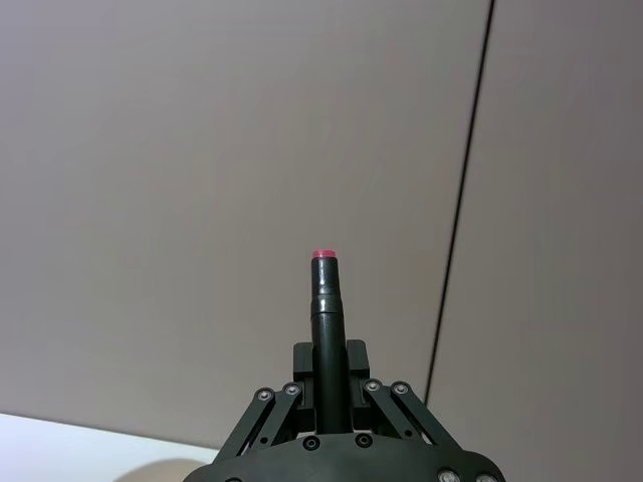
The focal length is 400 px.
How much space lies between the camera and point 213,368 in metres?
0.396

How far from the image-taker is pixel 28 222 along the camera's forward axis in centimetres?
38.0

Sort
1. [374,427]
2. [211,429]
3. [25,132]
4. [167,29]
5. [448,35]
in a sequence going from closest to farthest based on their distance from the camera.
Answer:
[374,427]
[448,35]
[167,29]
[25,132]
[211,429]

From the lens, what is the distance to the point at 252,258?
361 mm

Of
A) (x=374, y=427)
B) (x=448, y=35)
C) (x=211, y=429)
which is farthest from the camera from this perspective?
(x=211, y=429)

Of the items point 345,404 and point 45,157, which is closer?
point 345,404

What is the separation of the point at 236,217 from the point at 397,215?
14.1cm

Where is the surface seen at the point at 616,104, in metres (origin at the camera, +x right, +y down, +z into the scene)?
(0.217, -0.100, 0.287)

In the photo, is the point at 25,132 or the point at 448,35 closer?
the point at 448,35

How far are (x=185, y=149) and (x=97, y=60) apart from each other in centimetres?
10.3

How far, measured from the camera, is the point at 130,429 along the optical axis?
0.426m

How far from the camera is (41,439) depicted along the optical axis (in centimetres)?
40.4

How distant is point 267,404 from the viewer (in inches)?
4.95

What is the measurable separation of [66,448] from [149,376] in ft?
0.350

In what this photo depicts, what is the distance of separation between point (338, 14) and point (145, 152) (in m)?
0.199

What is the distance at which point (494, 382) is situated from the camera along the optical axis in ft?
1.186

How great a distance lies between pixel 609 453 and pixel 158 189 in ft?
1.579

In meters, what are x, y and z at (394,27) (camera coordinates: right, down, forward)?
(0.056, -0.161, 0.296)

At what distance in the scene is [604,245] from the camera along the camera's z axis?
0.316 meters

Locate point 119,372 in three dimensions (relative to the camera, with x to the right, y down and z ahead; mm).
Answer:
(-209, 137, 411)

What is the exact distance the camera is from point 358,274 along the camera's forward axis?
1.157 ft

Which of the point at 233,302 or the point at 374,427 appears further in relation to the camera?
the point at 233,302

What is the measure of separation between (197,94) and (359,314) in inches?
9.36
